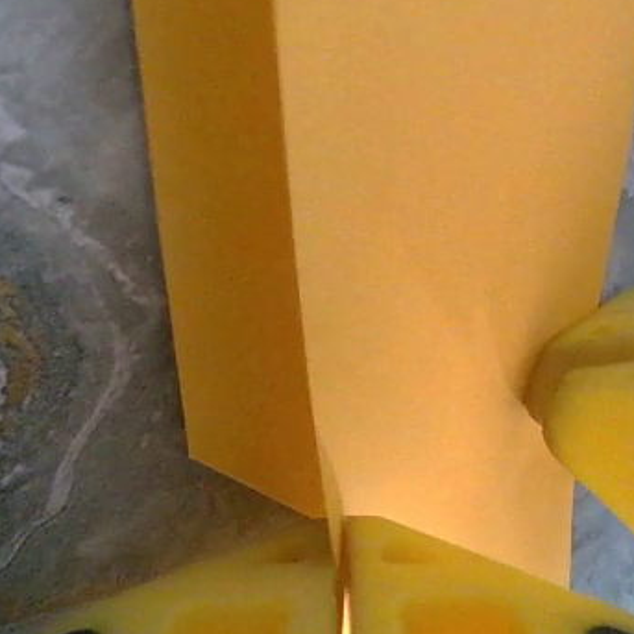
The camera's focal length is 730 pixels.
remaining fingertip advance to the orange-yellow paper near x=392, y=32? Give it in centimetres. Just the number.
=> 2.0
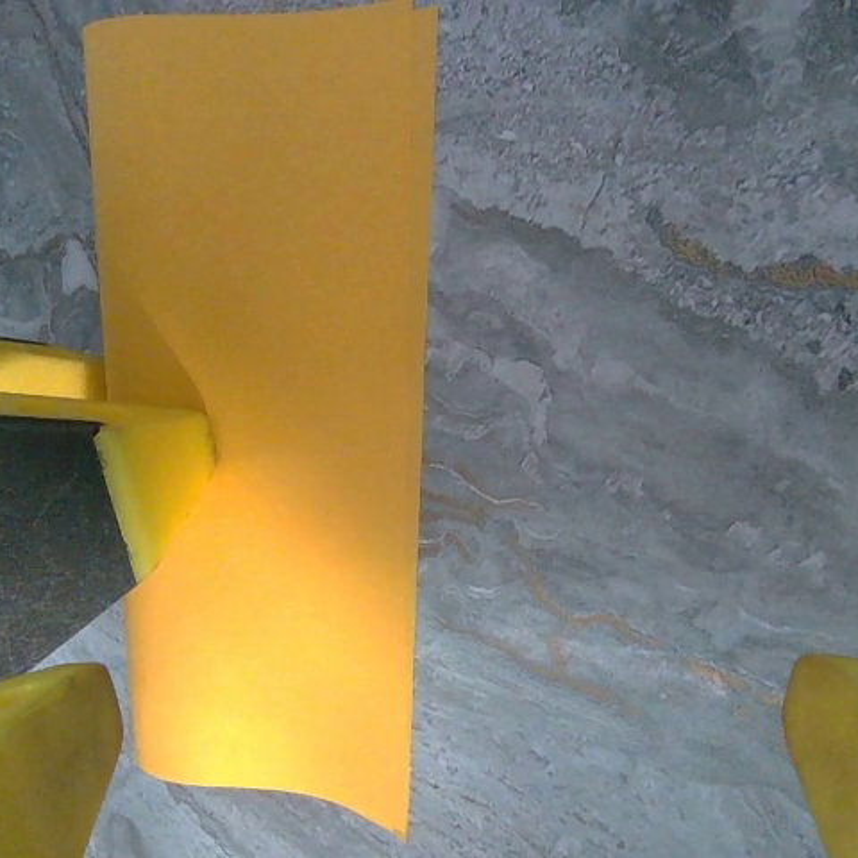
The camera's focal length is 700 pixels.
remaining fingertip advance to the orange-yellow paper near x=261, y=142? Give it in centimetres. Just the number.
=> 10.7
